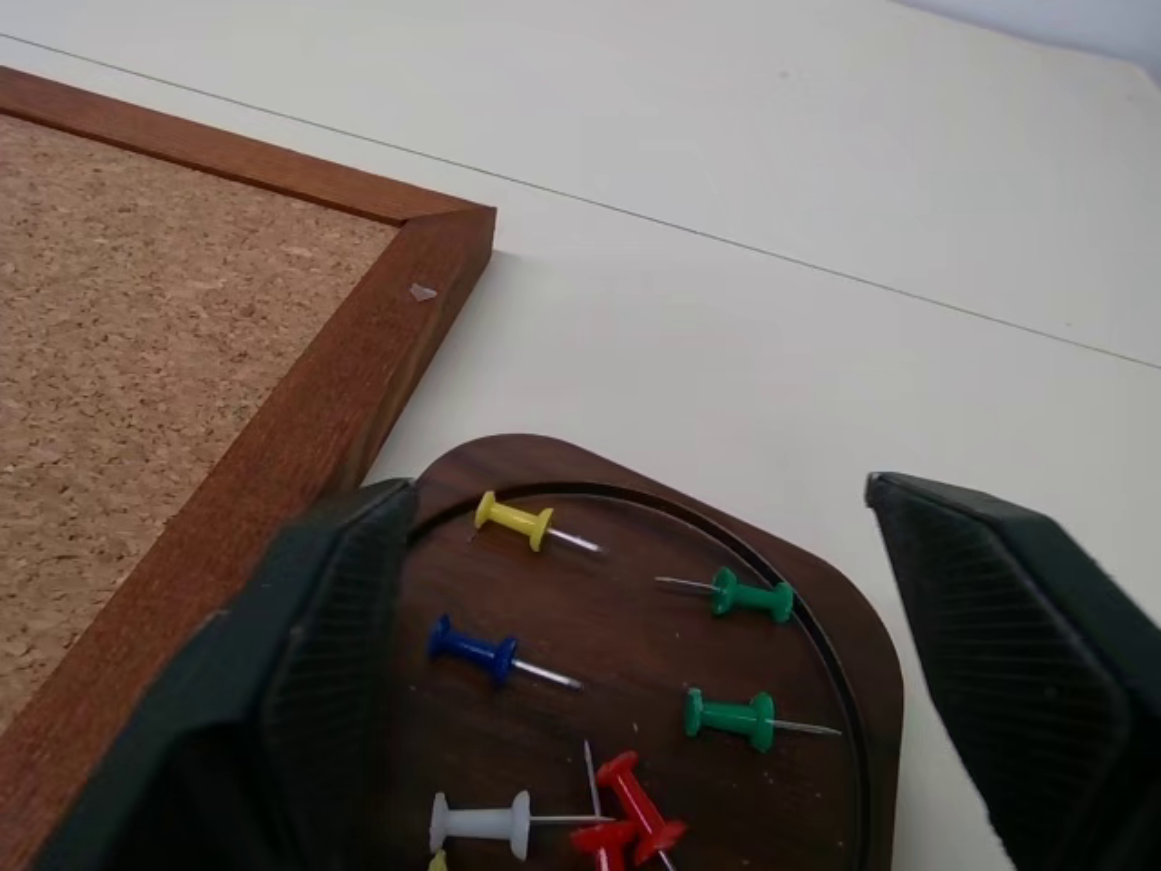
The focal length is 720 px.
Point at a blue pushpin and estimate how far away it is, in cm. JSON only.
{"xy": [497, 661], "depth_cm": 12.3}
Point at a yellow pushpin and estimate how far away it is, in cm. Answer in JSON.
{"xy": [530, 525], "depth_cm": 14.1}
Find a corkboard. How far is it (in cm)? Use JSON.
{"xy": [167, 289], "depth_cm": 16.0}
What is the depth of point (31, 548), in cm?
11.4
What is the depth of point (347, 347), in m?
0.157
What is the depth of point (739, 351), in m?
0.203
